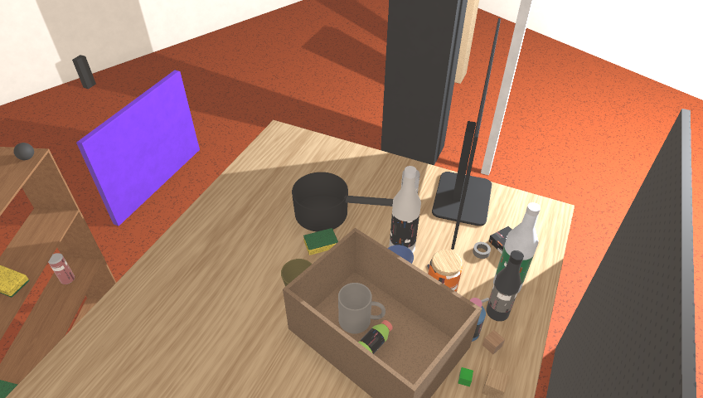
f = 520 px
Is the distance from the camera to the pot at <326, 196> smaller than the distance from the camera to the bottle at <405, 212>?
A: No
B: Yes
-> A
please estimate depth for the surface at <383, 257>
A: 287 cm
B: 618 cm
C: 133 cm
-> C
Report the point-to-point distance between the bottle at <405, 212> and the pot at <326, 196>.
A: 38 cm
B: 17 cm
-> A
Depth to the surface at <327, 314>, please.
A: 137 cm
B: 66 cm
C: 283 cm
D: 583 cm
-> A
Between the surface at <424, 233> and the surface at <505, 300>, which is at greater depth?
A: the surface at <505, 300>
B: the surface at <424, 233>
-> B
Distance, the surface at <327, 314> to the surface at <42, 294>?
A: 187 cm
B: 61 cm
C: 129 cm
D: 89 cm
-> C
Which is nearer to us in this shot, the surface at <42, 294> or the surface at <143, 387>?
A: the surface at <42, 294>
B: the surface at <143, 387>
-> B
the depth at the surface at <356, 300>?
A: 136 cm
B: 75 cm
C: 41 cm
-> A
